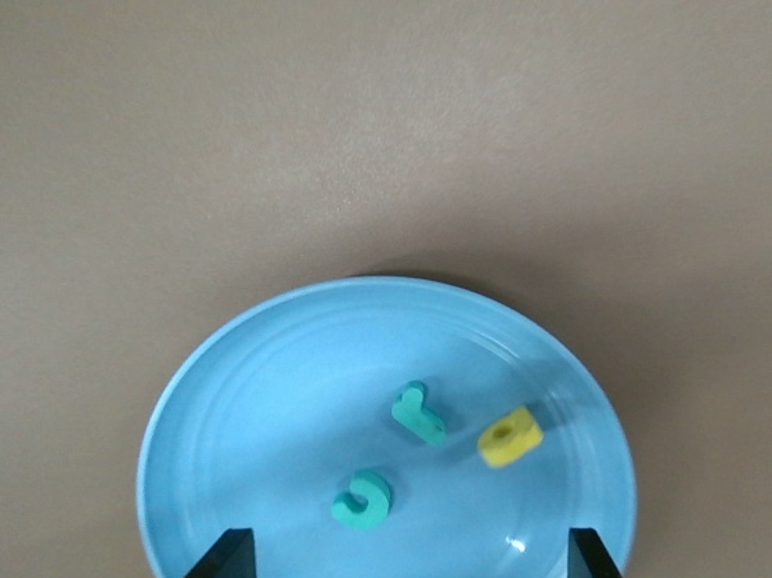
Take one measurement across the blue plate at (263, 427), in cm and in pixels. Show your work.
Real size ≈ 19.1 cm
Edges: (139, 470), (631, 470)
Size in pixels = 631 - 139 = 492 px
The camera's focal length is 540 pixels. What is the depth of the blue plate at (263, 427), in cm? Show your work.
Depth = focal length * real size / size in pixels = 540 * 19.1 / 492 = 21.0 cm
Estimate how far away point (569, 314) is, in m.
0.219
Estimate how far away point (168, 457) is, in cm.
21.2
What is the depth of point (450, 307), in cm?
20.2
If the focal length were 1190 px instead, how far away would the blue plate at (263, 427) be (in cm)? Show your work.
Depth = focal length * real size / size in pixels = 1190 * 19.1 / 492 = 46.2 cm
